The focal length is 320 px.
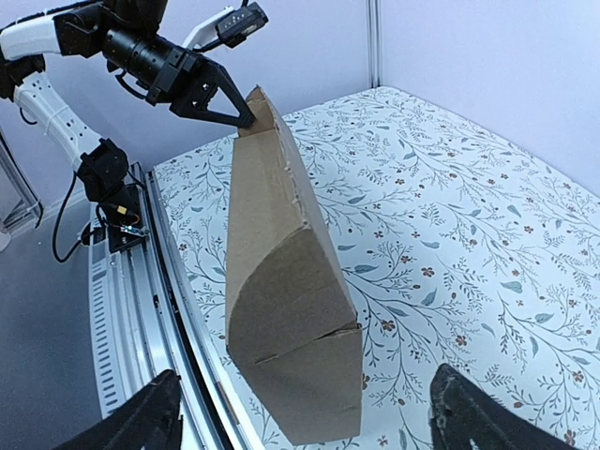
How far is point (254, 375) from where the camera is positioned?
139mm

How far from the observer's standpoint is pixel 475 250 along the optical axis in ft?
1.324

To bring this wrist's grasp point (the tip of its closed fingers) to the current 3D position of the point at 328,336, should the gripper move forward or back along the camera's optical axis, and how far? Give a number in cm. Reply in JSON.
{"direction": "forward", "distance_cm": 3.8}

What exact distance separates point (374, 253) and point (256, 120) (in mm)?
234

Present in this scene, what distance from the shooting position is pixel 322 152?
2.088ft

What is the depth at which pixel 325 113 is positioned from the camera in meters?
0.771

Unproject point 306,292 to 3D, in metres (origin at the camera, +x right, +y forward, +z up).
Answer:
(0.002, 0.116, -0.025)

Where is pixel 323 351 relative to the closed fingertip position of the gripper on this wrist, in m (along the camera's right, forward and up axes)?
(0.009, 0.043, -0.005)

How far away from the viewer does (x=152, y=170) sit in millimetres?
753

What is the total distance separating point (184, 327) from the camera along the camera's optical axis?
37.7 centimetres

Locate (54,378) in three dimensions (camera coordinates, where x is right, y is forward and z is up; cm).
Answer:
(-34.2, 31.6, -21.5)

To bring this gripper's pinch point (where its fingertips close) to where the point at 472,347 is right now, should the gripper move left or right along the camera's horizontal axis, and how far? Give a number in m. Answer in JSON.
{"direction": "right", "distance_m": 0.191}

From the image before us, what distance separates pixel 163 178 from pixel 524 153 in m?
0.788

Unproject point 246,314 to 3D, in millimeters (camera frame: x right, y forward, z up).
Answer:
(-21, 117, -34)

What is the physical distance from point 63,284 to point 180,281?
0.244 m

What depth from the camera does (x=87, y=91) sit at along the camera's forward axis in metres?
0.564

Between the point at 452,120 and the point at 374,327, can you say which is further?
the point at 452,120

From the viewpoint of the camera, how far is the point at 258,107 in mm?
318

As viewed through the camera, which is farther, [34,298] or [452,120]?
[452,120]

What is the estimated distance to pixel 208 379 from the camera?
1.063ft

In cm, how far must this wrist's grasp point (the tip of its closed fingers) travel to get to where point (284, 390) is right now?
7.0

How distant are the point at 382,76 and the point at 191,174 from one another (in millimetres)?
650

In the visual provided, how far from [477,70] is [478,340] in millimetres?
600

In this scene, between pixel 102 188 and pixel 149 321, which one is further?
pixel 102 188

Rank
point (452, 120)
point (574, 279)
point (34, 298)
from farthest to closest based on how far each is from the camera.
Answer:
point (452, 120) → point (34, 298) → point (574, 279)

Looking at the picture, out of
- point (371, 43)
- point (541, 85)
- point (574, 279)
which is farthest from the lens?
point (371, 43)
